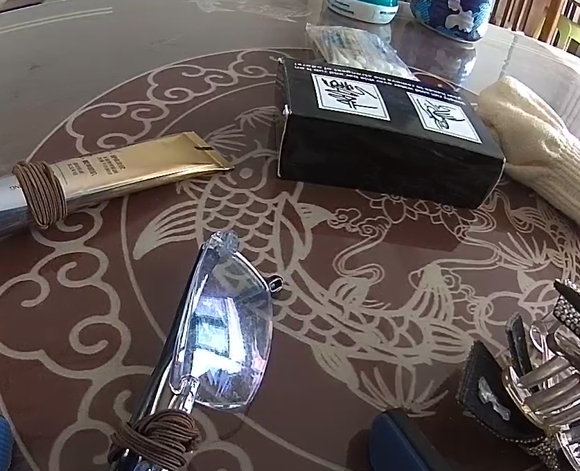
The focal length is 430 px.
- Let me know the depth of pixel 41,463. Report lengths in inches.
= 3.5
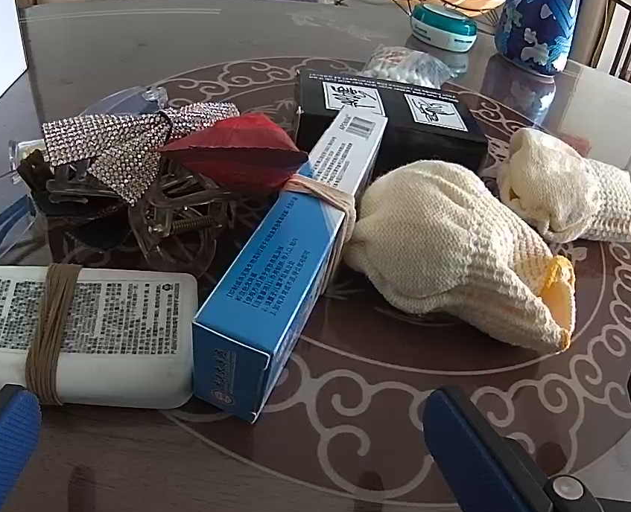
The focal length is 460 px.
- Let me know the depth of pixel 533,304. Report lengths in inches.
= 5.6
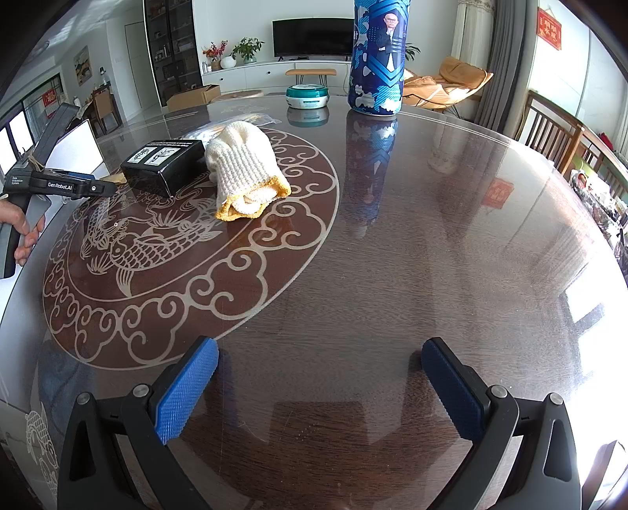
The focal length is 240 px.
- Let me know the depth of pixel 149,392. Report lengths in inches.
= 2.4
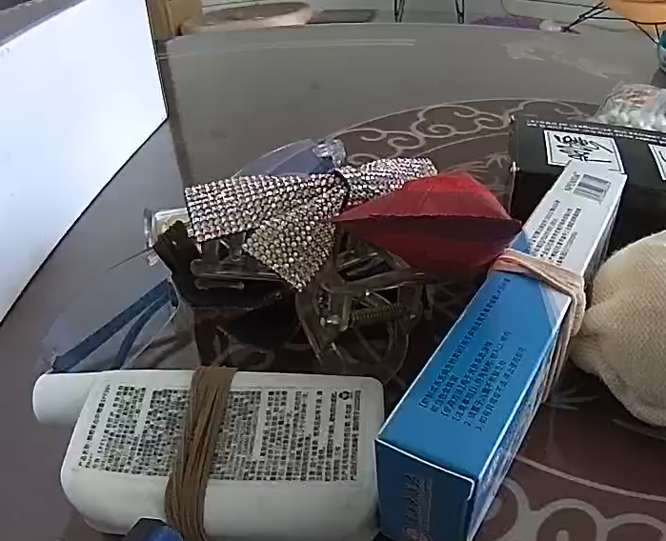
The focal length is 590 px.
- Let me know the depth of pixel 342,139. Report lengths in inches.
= 11.5
